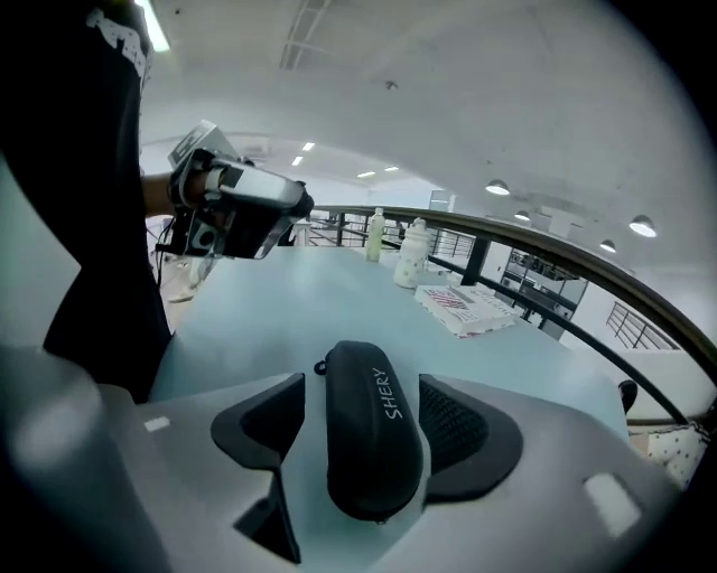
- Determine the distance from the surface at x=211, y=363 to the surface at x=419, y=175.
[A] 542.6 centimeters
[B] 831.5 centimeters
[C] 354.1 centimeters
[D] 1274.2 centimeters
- [A] 542.6 centimeters
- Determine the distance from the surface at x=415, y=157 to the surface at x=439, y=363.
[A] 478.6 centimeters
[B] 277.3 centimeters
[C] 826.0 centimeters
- [A] 478.6 centimeters
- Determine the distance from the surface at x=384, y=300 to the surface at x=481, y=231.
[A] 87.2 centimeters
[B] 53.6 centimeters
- [B] 53.6 centimeters
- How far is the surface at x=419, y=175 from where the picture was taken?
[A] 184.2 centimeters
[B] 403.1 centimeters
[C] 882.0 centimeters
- [B] 403.1 centimeters
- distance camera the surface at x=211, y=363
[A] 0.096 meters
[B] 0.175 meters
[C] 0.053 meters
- [B] 0.175 meters
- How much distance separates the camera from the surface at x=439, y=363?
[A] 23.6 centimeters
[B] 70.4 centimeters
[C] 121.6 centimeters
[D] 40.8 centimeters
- [A] 23.6 centimeters
